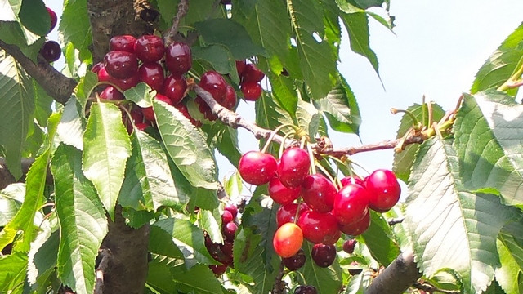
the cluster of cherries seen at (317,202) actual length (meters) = 0.080
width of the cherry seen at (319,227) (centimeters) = 2.5
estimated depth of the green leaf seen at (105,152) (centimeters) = 54.1
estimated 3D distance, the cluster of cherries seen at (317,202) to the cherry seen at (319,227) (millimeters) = 15
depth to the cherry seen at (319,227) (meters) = 0.555
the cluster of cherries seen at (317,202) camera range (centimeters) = 55.1
